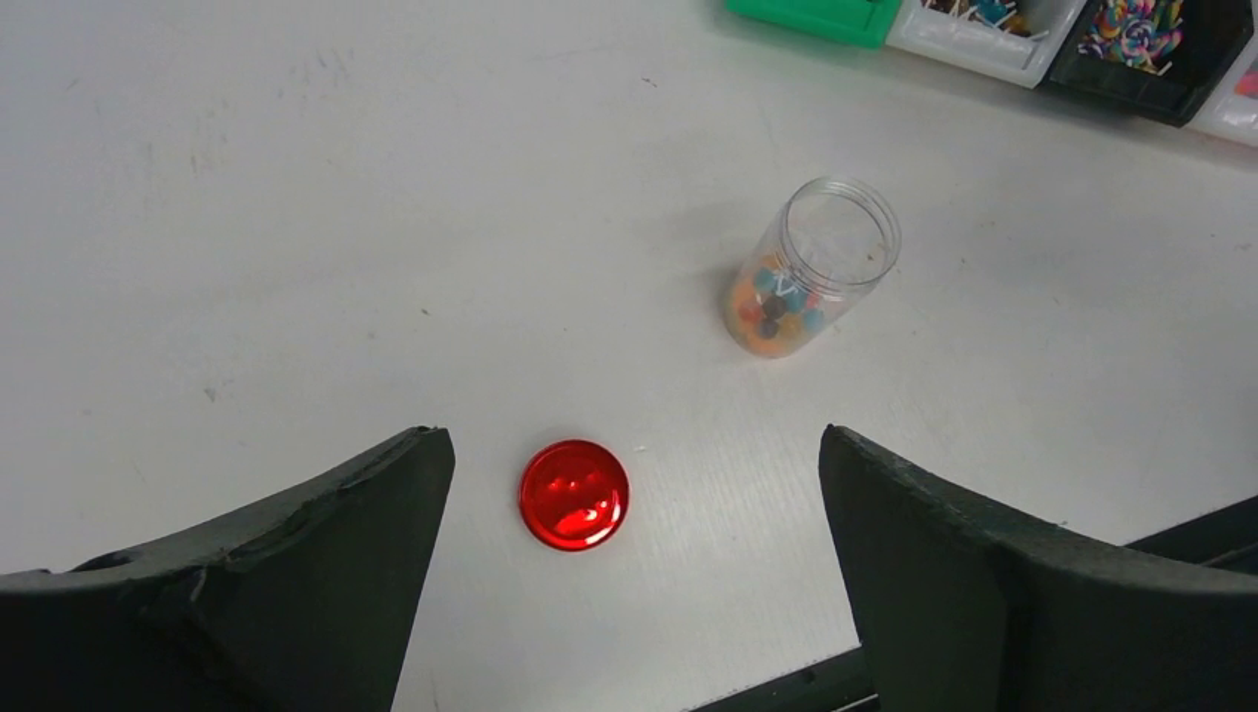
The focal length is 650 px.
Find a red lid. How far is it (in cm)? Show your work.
Location: (574, 485)
Opposite edges: (574, 441), (574, 551)
Span in the image = 551 - 441 = 110 px
True span ≈ 6.4 cm
Depth = focal length * true span / span in the image = 650 * 6.4 / 110 = 37.8 cm
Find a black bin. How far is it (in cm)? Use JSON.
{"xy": [1163, 97], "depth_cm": 47.4}
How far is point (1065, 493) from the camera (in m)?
0.42
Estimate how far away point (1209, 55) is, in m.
0.47
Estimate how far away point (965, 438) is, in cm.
42.7
